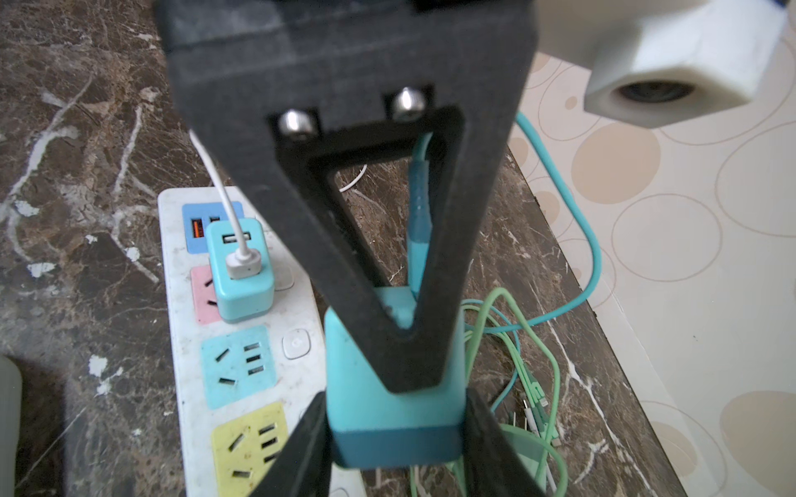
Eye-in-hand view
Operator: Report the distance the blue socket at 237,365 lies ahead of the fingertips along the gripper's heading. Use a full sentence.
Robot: For the fingertips to be even with the blue socket at 237,365, the arm must advance 4.9 centimetres.
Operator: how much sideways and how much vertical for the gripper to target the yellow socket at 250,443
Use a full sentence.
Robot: To center the yellow socket at 250,443 on the tool axis, the gripper moves 7.4 centimetres to the left and 6.2 centimetres down.
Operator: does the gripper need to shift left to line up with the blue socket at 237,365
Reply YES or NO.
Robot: YES
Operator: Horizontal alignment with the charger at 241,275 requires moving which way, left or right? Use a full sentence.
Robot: In the photo, the charger at 241,275 is found to the left of the gripper.
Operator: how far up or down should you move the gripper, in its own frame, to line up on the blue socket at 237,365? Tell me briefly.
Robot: The gripper should go 3.8 centimetres down.
